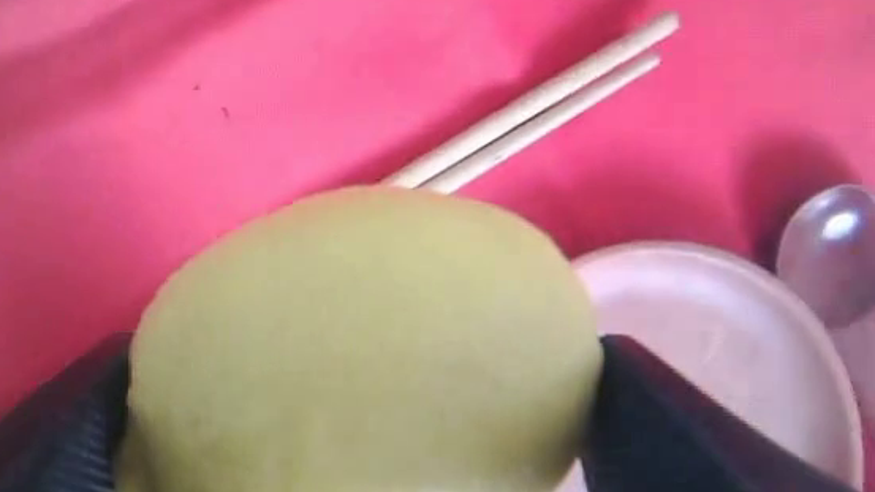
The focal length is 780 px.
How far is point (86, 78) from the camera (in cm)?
21.5
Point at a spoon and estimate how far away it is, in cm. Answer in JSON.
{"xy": [829, 253], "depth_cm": 26.3}
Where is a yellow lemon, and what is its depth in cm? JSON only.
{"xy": [361, 356], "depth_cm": 9.2}
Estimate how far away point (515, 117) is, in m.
0.243
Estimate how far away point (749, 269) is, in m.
0.249
